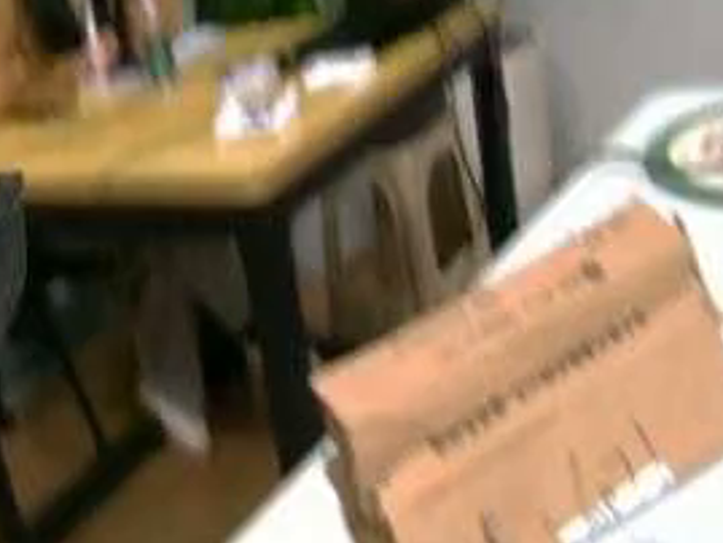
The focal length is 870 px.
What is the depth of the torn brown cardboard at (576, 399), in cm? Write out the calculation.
Real span ≈ 21.2 cm
Endpoints: (349, 521), (719, 324)
Span in the image = √((719 − 349)² + (521 − 324)²) = 419 px
Distance = focal length × real span / span in the image = 870 × 21.2 / 419 = 44.0 cm
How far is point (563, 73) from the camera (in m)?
2.774
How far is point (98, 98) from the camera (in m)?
1.873
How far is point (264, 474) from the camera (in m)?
2.063
